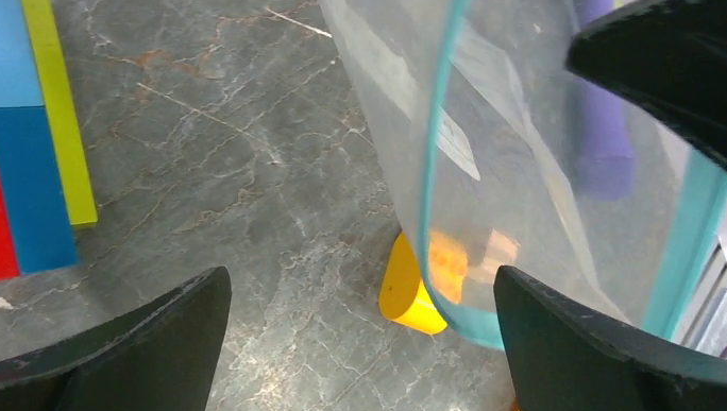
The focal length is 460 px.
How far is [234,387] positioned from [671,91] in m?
0.23

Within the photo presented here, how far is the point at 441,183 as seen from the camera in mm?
332

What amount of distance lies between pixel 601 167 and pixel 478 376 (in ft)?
0.70

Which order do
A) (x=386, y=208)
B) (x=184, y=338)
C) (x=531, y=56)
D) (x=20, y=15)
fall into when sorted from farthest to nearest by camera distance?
(x=531, y=56), (x=386, y=208), (x=20, y=15), (x=184, y=338)

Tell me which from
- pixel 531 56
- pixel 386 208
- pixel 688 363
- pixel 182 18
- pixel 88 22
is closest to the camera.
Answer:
pixel 688 363

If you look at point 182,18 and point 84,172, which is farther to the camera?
point 182,18

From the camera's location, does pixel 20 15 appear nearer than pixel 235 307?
Yes

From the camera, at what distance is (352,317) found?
279 millimetres

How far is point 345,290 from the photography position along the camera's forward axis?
279 millimetres

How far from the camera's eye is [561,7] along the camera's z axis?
443mm

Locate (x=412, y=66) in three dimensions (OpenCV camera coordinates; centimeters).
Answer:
(3.6, -10.0, 33.2)

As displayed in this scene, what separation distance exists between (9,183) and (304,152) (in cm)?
14.4

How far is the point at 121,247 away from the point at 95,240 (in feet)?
0.04

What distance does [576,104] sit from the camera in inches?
17.13

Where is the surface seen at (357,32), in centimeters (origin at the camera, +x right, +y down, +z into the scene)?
(-0.4, -11.5, 30.9)

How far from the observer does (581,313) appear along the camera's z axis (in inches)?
3.90

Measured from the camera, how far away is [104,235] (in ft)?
0.70

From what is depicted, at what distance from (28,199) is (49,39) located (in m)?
0.07

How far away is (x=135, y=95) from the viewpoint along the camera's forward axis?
22.9cm

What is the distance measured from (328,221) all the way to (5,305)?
6.28 inches

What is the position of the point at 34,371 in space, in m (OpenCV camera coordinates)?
(-0.051, 0.026, 0.070)

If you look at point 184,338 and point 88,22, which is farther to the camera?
point 88,22

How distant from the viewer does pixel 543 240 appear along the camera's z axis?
38.7 cm
